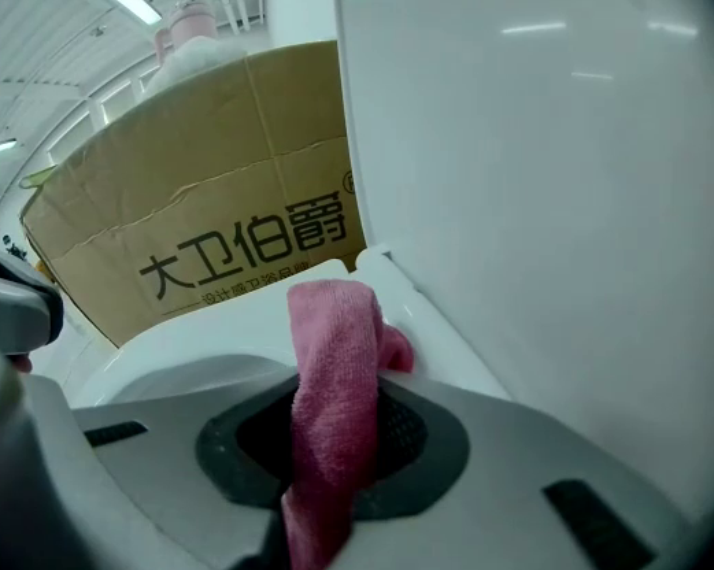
Operator: Estimate depth: the toilet seat @ (187, 345).
Robot: 16.6 centimeters
Operator: Given point (399, 126) and point (230, 280), return the one closer to the camera.
Robot: Point (399, 126)
Operator: please estimate depth for point (472, 388)
Robot: 9.5 centimeters
Operator: Give an estimate of the distance between point (247, 247) and the toilet seat @ (187, 345).
Robot: 16.0 centimeters
Operator: Tell me the distance between point (165, 143) and point (230, 280).
Robot: 21.6 centimeters
